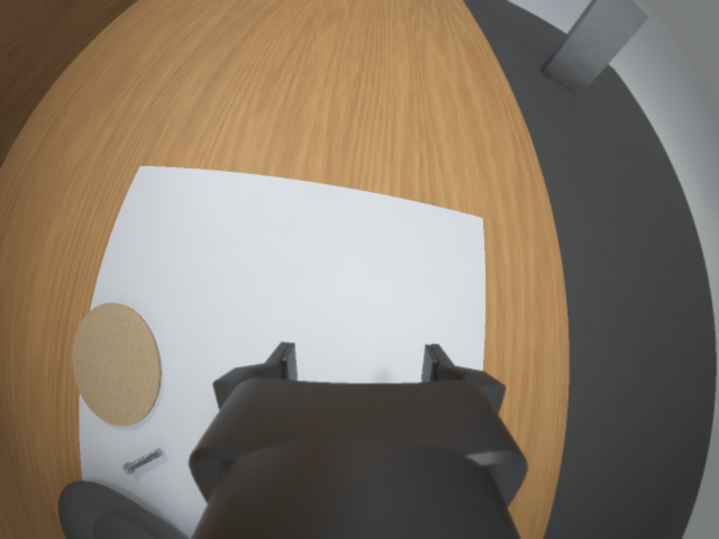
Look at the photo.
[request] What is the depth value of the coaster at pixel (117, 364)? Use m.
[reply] 0.152 meters.
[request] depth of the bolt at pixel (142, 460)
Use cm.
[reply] 13.2 centimeters.
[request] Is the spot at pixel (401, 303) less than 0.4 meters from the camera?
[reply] Yes.
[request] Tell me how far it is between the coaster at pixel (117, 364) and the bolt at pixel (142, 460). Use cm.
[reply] 7.4 centimeters.
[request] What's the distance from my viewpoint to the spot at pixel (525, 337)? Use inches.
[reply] 8.5 inches.
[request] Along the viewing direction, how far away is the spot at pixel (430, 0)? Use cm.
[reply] 40.3 centimeters.
